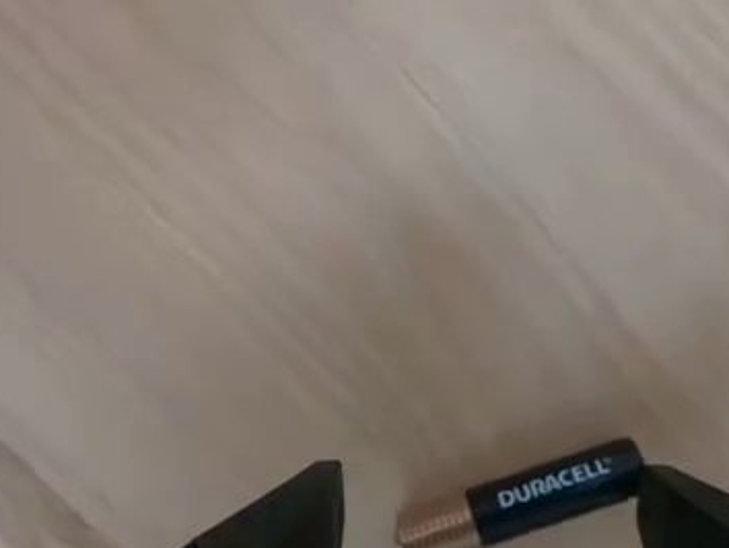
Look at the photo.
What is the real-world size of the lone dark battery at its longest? Tip to tip, the lone dark battery measures about 1.8 inches.
